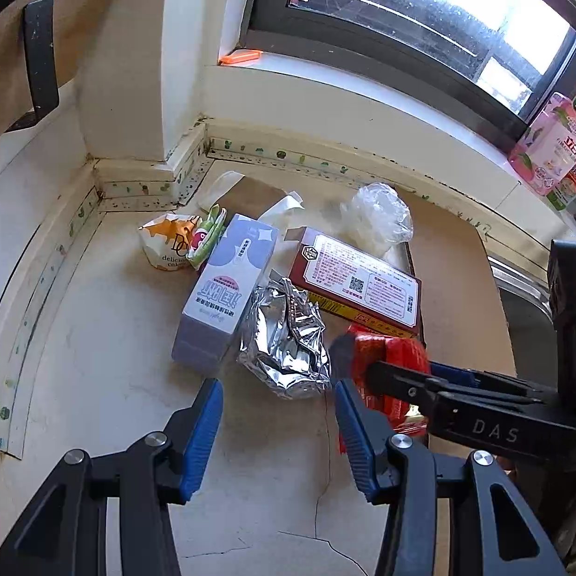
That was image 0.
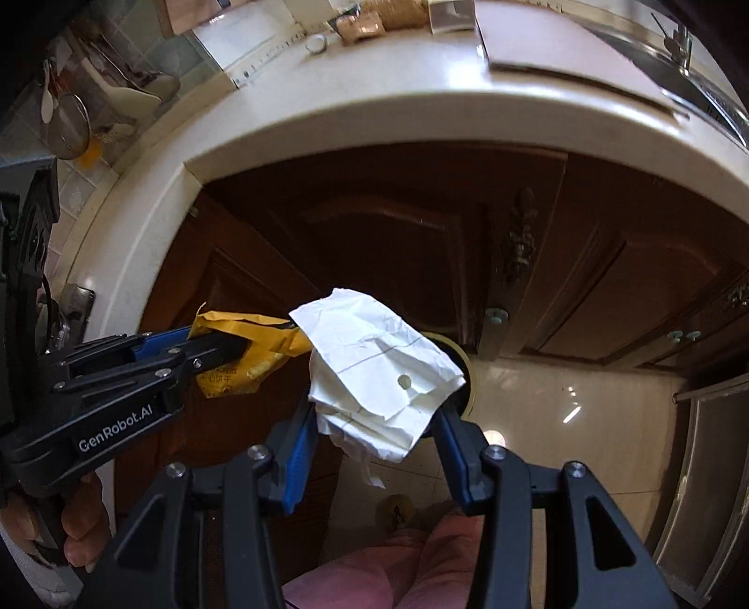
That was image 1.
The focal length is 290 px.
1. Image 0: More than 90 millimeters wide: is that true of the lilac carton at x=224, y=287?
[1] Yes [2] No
[2] No
